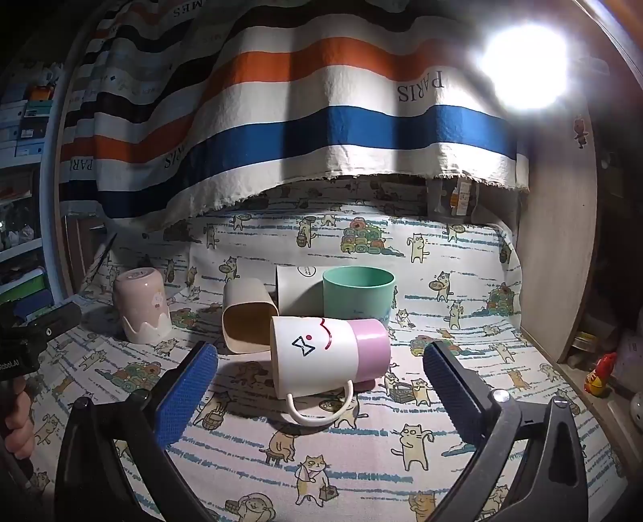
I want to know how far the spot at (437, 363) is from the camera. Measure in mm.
89 millimetres

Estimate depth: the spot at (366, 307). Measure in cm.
27.4 centimetres

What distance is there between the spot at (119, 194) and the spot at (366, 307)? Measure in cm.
56.0 centimetres

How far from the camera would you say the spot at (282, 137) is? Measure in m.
0.359 metres

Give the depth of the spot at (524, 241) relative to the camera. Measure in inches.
13.1 inches

